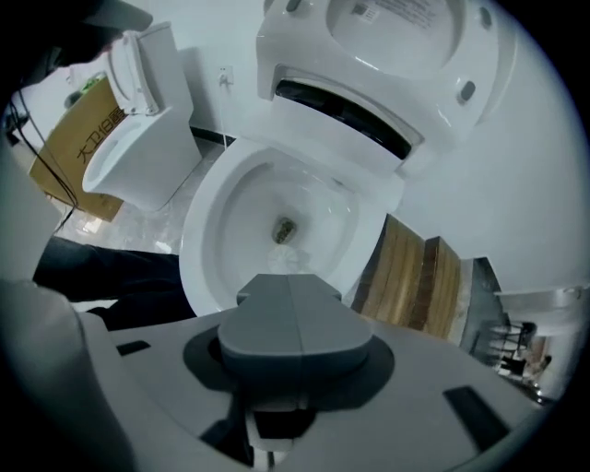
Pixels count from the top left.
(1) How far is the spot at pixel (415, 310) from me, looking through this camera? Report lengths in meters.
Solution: 0.545 meters
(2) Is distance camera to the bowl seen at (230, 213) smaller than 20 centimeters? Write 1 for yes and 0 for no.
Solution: 0
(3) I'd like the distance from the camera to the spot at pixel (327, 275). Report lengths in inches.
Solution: 10.2 inches
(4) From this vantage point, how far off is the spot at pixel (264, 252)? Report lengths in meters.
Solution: 0.443 meters
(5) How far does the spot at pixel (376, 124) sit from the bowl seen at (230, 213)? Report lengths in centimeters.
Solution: 37.7 centimeters
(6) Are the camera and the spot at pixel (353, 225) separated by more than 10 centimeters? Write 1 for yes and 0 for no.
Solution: 1
